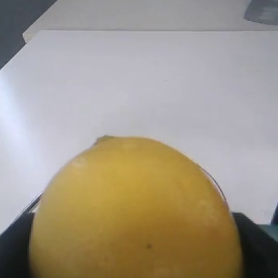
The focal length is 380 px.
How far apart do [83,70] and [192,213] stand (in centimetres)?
65.7

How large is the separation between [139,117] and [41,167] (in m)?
0.163

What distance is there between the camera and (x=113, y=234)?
86mm

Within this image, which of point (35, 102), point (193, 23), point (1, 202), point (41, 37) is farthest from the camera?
point (41, 37)

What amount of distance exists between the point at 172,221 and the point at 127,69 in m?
0.621

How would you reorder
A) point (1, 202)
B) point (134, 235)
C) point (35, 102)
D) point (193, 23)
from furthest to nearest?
point (193, 23) → point (35, 102) → point (1, 202) → point (134, 235)

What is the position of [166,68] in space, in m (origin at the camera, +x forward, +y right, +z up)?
(0.670, 0.047, 0.122)

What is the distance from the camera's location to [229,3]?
2.658 feet

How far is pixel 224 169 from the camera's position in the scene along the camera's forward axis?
47.6 cm

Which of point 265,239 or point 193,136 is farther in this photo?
point 193,136

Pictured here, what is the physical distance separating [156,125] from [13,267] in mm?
478

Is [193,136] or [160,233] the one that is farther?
[193,136]

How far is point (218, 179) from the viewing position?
467 mm

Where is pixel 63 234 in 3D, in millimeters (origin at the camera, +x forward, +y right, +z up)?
(89, -17, -22)

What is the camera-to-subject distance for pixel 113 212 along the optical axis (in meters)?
0.088

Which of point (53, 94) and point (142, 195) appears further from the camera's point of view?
point (53, 94)

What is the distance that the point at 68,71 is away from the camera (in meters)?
0.730

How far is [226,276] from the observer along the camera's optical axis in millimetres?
90

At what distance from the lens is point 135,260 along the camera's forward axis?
0.084 meters

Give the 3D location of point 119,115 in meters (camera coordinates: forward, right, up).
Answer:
(0.596, -0.030, 0.036)

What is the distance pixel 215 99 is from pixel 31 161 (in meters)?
0.286

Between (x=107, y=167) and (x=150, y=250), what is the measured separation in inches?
0.93

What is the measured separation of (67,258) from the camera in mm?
86
